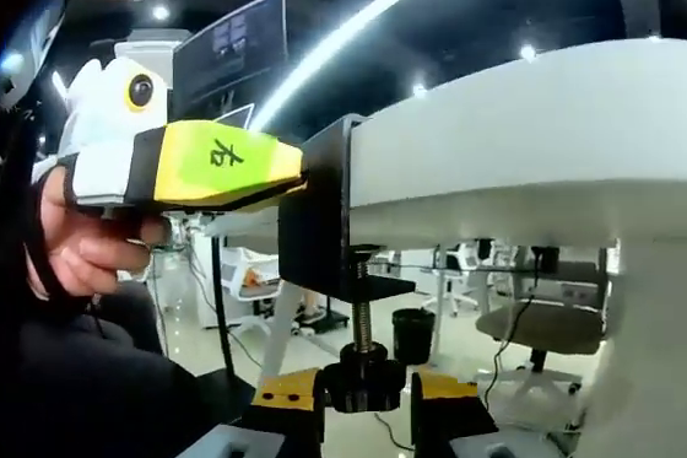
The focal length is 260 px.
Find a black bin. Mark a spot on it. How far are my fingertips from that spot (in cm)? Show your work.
Where the fingertips would meet: at (393, 350), depth ≈ 12.8 cm
Black bin: at (412, 324), depth ≈ 139.8 cm
Ahead = object depth − fingertip depth = 139.8 − 12.8 = 127.0 cm
Right of the fingertips ≈ 22.0 cm
Down from the fingertips ≈ 39.6 cm
Distance = √(ahead² + right² + down²) = √(127.0² + 22.0² + 39.6²) = 134.8 cm
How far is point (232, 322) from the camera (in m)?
1.644
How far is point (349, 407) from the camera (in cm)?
8.6
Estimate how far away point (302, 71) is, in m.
2.414
